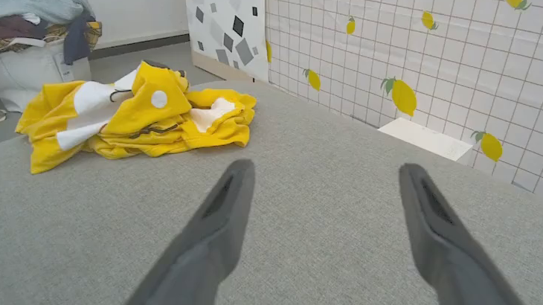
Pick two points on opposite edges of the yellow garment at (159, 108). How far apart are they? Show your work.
Physical span: about 29.1 cm
Edge pixels: (16, 127), (251, 96)
Apparent span = sqrt((251 - 16)^2 + (127 - 96)^2) = 237 px
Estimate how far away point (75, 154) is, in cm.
41.5
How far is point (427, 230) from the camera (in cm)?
8.2
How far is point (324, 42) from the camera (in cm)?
112.9
